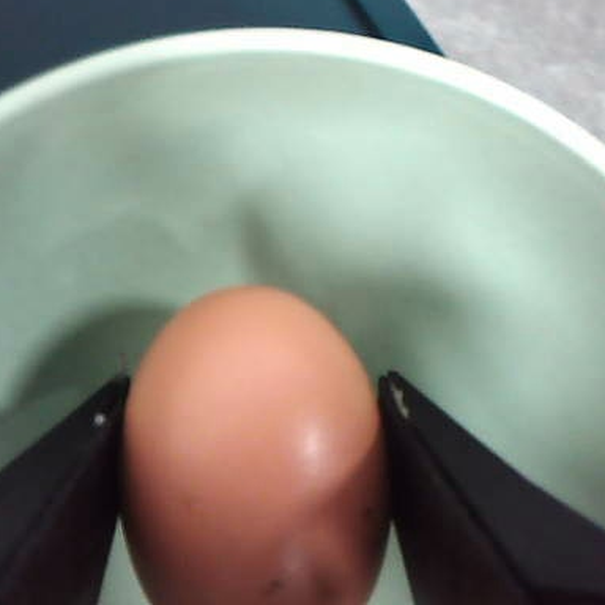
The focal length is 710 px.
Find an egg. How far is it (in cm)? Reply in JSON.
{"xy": [257, 486], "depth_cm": 9.7}
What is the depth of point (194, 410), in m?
0.102
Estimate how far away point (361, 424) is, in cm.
10.7
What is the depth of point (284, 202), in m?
0.132
